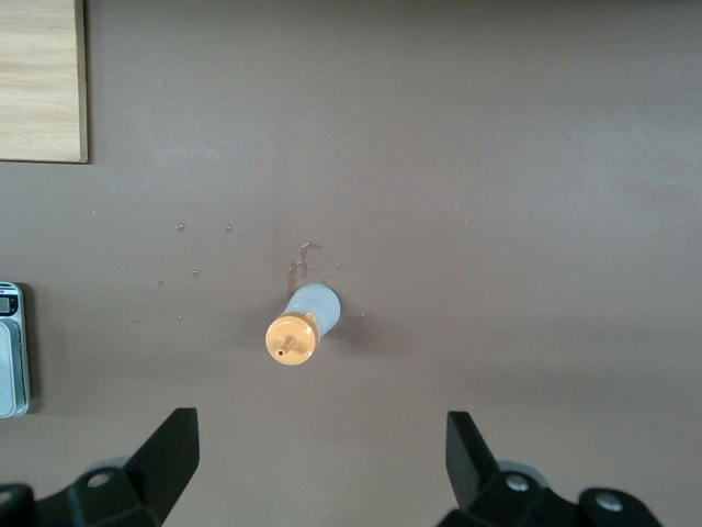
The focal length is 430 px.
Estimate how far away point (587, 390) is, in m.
0.586
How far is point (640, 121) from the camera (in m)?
0.539
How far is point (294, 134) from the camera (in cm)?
57.3
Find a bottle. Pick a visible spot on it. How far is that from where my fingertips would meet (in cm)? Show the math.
Where the fingertips would meet: at (326, 420), depth ≈ 16.4 cm
Bottle: at (313, 312), depth ≈ 47.8 cm
Forward = object depth - fingertip depth = 47.8 - 16.4 = 31.4 cm
Right of the fingertips ≈ -3.5 cm
Down from the fingertips ≈ -0.7 cm
Straight-line distance = sqrt(forward^2 + right^2 + down^2) = sqrt(31.4^2 + (-3.5)^2 + (-0.7)^2) = 31.6 cm
